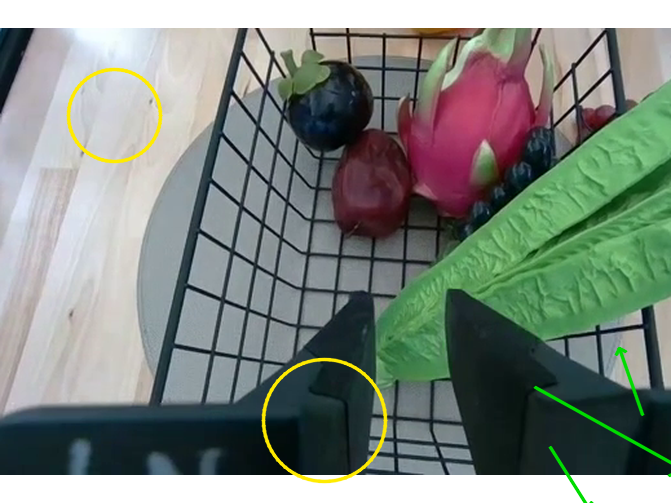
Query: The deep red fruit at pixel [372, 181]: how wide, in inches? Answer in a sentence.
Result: Edge to edge, the deep red fruit at pixel [372, 181] spans 2.3 in.
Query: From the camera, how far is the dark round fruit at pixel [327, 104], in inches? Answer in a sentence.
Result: The dark round fruit at pixel [327, 104] appears at a camera distance of 11.0 in.
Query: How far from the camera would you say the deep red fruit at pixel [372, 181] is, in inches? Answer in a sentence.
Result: The deep red fruit at pixel [372, 181] appears at a camera distance of 11.5 in.
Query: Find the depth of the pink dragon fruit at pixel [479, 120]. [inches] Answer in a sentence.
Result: From where the picture was taken, the pink dragon fruit at pixel [479, 120] is about 9.8 in away.
